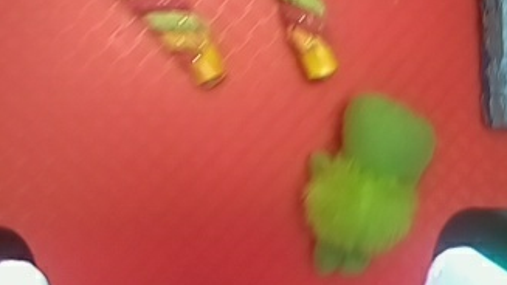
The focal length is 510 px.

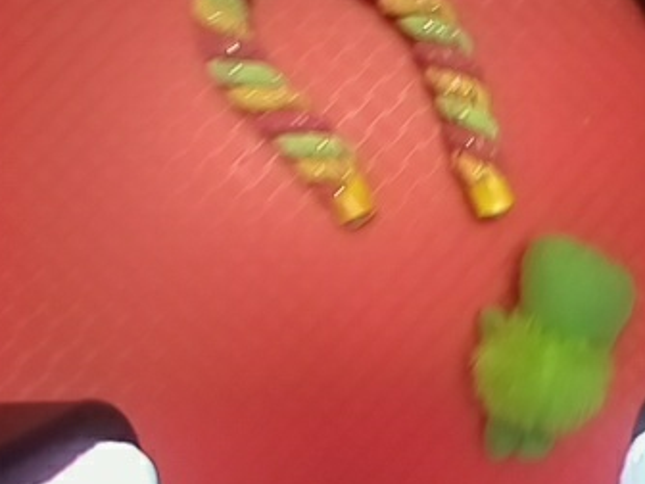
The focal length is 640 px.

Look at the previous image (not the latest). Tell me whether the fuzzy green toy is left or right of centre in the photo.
Right
